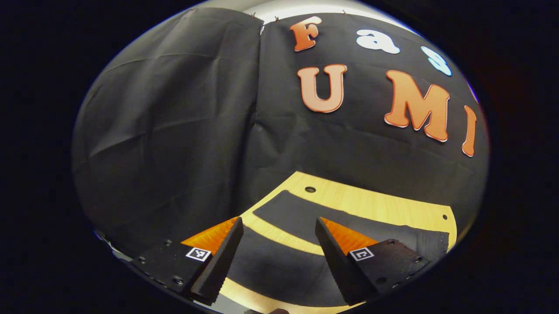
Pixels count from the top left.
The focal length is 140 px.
Could you figure out which of the spot at pixel x=326, y=182 and the spot at pixel x=224, y=172 is farther away?
spot at pixel x=224, y=172
Is the spot at pixel x=172, y=119 more in the foreground than the spot at pixel x=219, y=232?
nope
I'd like to know which is nearer the camera: the spot at pixel x=380, y=155 or the spot at pixel x=301, y=113.
spot at pixel x=380, y=155
how far apart the spot at pixel x=172, y=119 and the spot at pixel x=326, y=182
Report lengths in millimeters. Digits only.
886
What is the distance between the spot at pixel x=224, y=172 and the spot at pixel x=184, y=165, measured point to point, in millimeters? Digits only.
268
What distance is the spot at pixel x=184, y=165 from the camera at, in millimeters? Digits only.
644
Not the pixel distance, the real one: how far is the spot at pixel x=380, y=155 from the spot at pixel x=301, y=113, in millimeters? Digits only.
511
